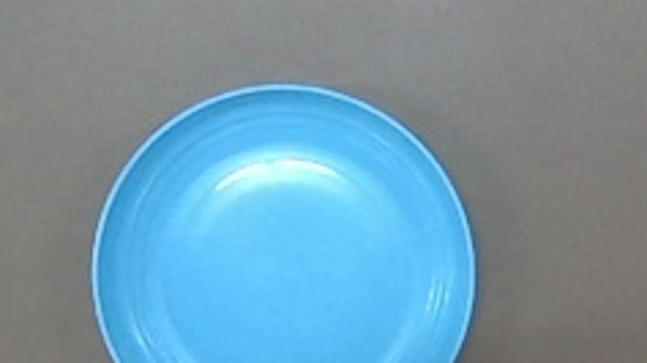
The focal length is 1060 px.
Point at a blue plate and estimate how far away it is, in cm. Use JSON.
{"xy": [285, 257], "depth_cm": 56.8}
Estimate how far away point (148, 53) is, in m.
0.564
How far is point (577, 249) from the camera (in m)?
0.576
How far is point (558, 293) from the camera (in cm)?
57.7
